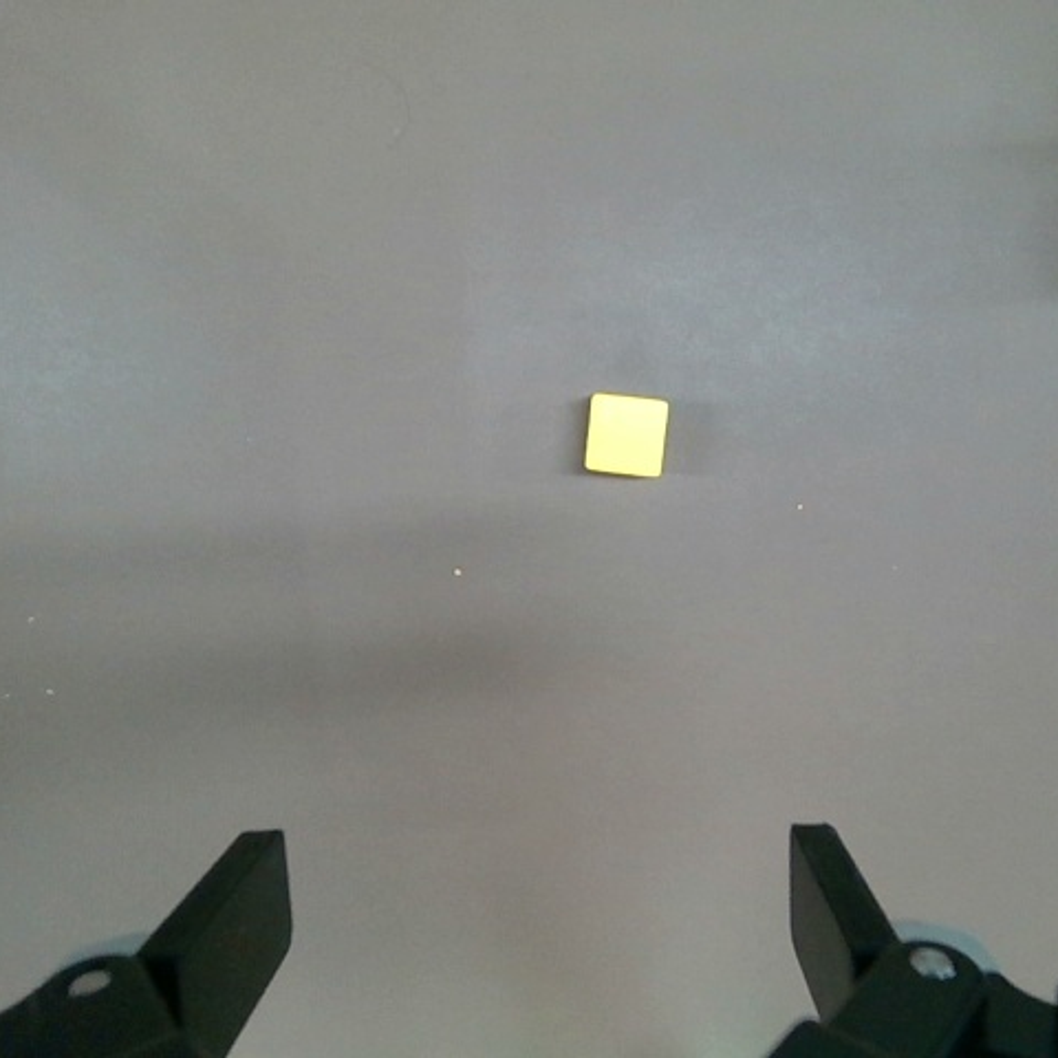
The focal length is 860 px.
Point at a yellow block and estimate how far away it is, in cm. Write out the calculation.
Pixel: (629, 433)
Edge pixels: (621, 478), (630, 395)
Span in the image = √((630 - 621)² + (478 - 395)²) = 83 px
Physical span ≈ 5.4 cm
Distance from the camera = focal length × physical span / span in the image = 860 × 5.4 / 83 = 56.0 cm
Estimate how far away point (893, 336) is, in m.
0.58
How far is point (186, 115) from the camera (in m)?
0.56
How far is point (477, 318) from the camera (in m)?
0.58
